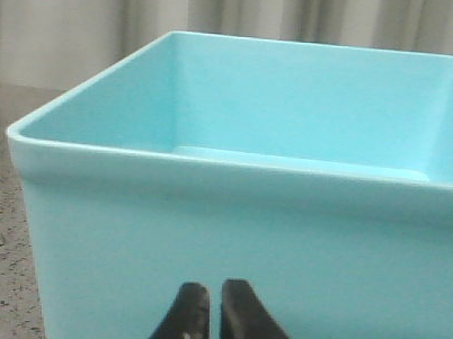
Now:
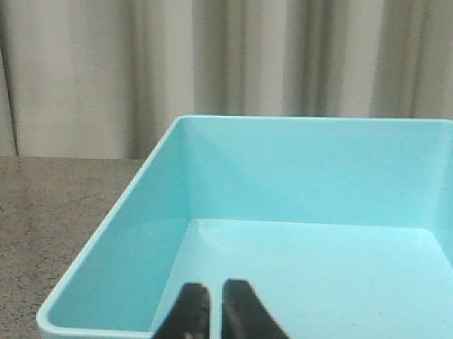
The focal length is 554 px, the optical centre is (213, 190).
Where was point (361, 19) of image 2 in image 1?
out of view
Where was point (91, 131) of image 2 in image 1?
[76, 62]
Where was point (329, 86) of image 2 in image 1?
[327, 36]
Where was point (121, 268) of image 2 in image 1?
[104, 141]
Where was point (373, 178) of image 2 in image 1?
[370, 113]
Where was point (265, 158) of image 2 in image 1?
[260, 83]
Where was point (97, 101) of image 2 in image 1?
[85, 30]
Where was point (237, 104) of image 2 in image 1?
hidden
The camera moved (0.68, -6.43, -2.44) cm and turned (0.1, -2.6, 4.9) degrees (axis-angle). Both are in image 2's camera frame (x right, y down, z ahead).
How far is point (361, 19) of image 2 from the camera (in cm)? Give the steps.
Same point in image 1: out of view, so can't triangulate
Depth by eye: about 61.0 cm
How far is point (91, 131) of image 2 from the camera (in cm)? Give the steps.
Same point in image 1: (76, 62)
Lens distortion: small
With the camera's turn undone = (76, 62) rotated by (-0.1, 2.6, -4.9) degrees = (92, 75)
Shift in y = 75 - 131 = -56 px
Pixels from centre = 75 - 190 = -115 px
Depth = (focal length * move down - pixels from centre * move ahead) / shift = (554 * (-6.43) - (-115) * (-2.44)) / (-56) = (-3562.22 - 280.6) / (-56) = -3842.82 / (-56) = 68.6 cm
